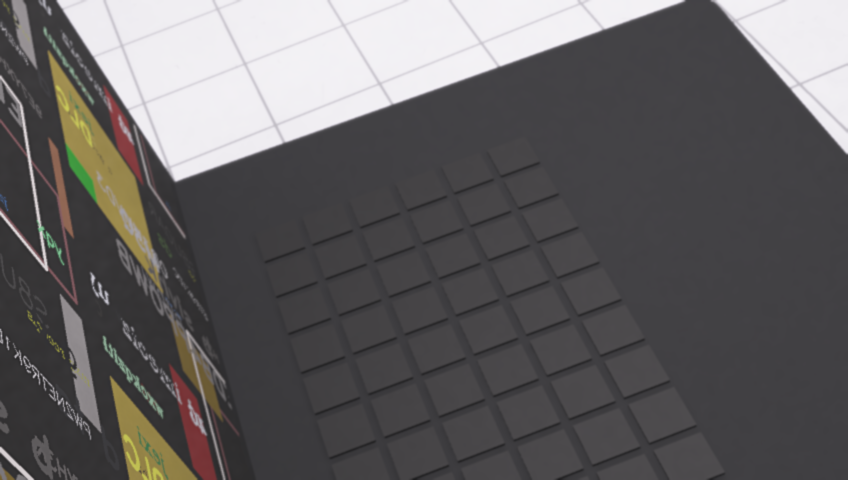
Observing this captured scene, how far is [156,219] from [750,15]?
0.267 meters

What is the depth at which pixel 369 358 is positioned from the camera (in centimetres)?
44.7

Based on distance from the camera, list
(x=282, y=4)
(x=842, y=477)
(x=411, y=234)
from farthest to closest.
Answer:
1. (x=282, y=4)
2. (x=411, y=234)
3. (x=842, y=477)

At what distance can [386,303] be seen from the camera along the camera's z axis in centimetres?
46.4

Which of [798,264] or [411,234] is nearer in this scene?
[798,264]

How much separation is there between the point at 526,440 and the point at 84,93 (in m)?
0.184

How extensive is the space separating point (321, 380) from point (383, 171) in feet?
0.334

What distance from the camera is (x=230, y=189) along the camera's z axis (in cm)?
52.0

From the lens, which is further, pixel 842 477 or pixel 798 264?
pixel 798 264

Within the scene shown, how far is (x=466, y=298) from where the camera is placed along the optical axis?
45.8 cm

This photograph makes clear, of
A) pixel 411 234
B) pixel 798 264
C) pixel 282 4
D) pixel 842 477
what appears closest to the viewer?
pixel 842 477

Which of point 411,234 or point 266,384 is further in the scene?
point 411,234

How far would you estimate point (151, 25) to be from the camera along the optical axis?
0.628 m

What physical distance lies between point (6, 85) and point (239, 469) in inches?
5.43

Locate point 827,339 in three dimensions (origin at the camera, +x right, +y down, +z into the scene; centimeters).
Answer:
(13.0, 3.2, 42.0)

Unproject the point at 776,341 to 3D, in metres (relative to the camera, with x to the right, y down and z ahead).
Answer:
(0.114, 0.033, 0.423)

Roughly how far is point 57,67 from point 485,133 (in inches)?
6.91

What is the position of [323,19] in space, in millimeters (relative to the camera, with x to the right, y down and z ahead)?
(-47, -102, 606)

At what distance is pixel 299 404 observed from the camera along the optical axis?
0.440 metres

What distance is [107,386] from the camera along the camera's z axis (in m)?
0.305

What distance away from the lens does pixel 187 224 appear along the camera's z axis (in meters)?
0.511

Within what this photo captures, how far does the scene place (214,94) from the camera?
58.3cm
